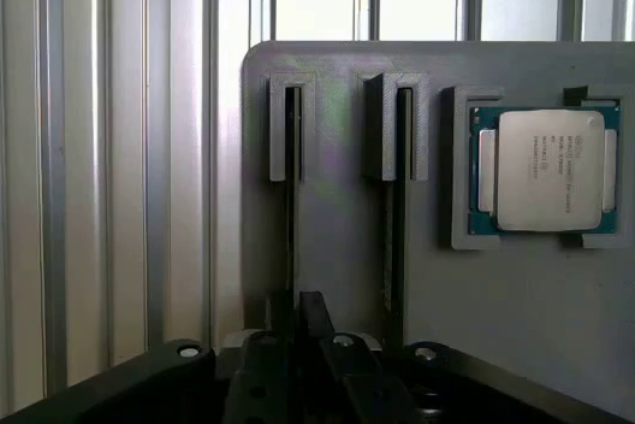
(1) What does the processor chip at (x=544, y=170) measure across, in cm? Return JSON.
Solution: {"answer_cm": 3.9}
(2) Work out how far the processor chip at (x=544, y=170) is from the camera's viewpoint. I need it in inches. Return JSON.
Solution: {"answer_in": 6.4}
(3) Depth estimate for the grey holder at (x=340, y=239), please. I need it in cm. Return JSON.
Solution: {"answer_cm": 17.7}
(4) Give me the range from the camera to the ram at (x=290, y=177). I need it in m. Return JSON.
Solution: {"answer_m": 0.161}
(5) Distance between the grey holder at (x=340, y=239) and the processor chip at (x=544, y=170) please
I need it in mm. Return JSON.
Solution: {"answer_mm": 74}
